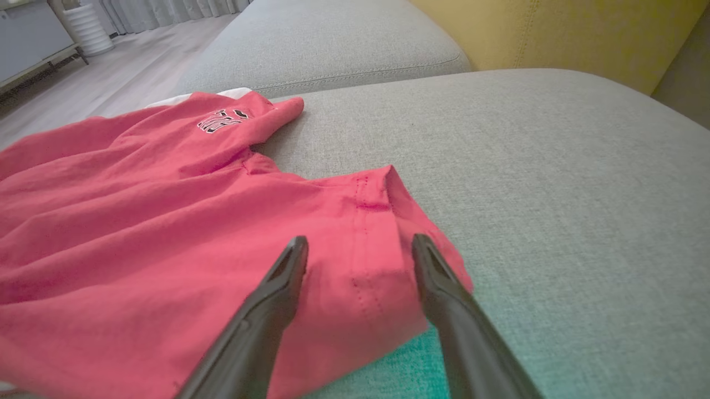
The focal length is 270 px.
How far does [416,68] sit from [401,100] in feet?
0.751

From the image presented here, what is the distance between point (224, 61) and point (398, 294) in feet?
1.826

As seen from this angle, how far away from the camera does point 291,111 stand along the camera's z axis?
240mm

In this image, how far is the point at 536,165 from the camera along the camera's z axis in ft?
0.595

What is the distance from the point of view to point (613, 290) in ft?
0.400

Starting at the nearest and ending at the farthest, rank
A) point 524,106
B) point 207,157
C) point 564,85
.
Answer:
point 207,157 → point 524,106 → point 564,85

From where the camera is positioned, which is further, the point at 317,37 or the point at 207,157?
the point at 317,37

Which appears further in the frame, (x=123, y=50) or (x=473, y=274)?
(x=123, y=50)

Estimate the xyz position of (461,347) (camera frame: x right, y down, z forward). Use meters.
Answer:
(0.026, 0.031, 0.067)

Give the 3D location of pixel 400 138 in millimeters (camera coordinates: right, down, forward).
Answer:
(35, -65, 213)

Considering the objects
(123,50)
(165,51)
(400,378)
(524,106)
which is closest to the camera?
(400,378)

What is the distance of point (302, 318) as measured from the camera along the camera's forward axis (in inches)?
3.93

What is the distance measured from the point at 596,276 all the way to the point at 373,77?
16.53 inches

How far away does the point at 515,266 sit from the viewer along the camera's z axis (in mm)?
133

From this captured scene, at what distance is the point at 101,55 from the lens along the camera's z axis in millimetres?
2242

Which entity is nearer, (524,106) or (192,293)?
(192,293)

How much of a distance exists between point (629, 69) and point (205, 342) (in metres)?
0.659

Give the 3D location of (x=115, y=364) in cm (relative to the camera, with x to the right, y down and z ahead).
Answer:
(-9.5, 5.7, 10.4)

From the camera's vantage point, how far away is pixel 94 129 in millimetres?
206

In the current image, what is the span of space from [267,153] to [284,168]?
28 millimetres

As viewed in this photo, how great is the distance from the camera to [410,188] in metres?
0.173

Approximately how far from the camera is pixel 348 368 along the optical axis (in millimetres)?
105

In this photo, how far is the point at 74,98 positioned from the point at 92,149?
2.146m
